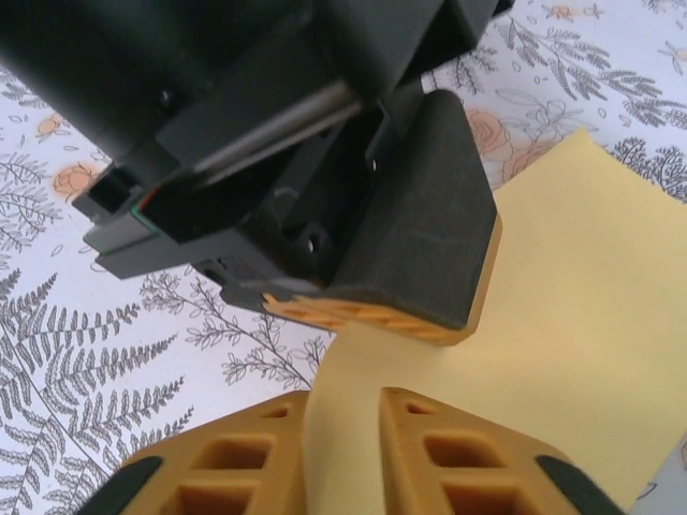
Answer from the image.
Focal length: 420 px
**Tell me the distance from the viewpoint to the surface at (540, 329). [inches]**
6.2 inches

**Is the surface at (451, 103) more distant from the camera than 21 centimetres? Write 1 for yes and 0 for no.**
0

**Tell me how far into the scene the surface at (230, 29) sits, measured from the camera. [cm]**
5.4 centimetres

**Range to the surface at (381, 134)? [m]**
0.087 metres

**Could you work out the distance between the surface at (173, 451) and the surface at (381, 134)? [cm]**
6.9 centimetres

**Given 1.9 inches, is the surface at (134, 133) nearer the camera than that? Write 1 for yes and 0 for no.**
0

